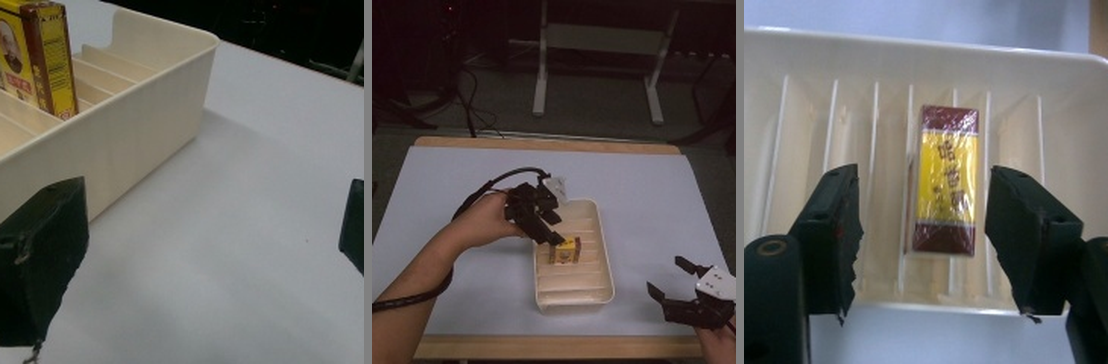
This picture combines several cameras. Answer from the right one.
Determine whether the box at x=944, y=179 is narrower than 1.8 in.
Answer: Yes
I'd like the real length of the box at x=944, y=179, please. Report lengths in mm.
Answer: 57
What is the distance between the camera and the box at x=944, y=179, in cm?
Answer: 12.4
